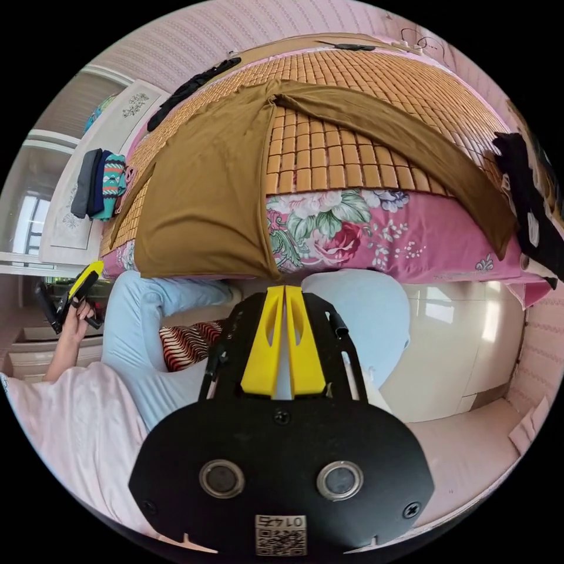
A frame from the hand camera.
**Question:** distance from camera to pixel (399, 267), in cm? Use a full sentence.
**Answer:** The distance between the lens and pixel (399, 267) is 24.3 cm.

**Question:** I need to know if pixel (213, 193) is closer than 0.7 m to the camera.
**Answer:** Yes

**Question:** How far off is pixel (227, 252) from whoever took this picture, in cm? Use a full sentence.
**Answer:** The distance from the camera to pixel (227, 252) is 33.5 cm.

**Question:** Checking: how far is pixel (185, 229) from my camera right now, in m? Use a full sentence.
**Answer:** In camera coordinates, pixel (185, 229) has a depth of 0.364 m.

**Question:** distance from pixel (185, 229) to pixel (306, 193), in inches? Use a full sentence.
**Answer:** The distance from pixel (185, 229) to pixel (306, 193) is 12.0 in.

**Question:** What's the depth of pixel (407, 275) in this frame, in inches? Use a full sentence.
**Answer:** Pixel (407, 275) sits 9.9 in from the camera.

